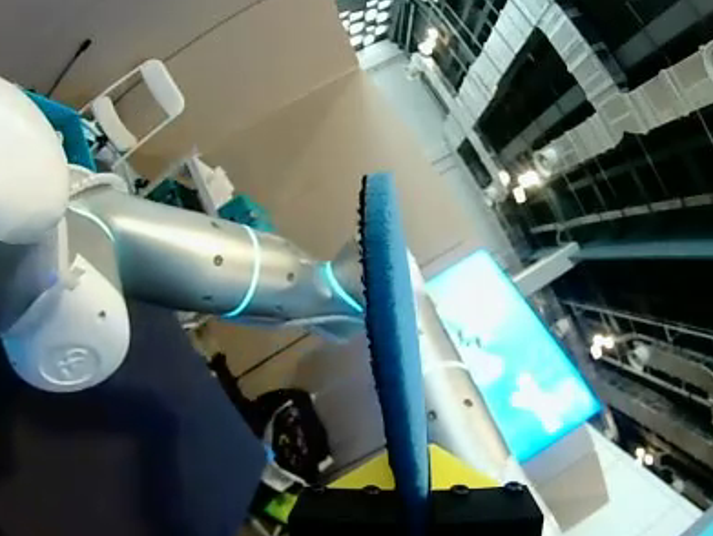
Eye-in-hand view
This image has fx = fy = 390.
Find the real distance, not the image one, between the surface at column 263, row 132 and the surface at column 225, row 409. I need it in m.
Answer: 2.02
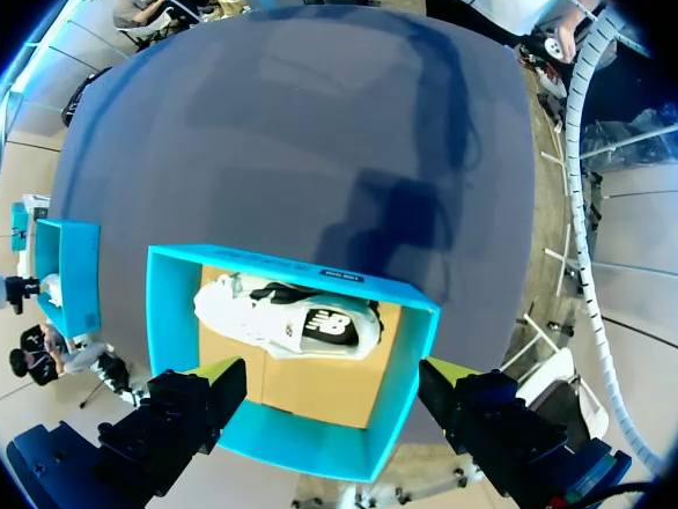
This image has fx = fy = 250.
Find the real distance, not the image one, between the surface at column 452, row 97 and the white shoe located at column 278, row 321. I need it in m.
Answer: 0.49
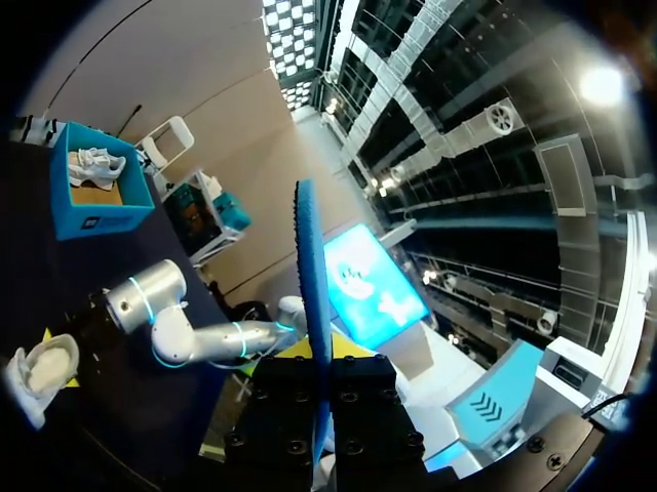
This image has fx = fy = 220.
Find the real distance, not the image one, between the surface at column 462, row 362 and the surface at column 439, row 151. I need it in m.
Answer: 3.68
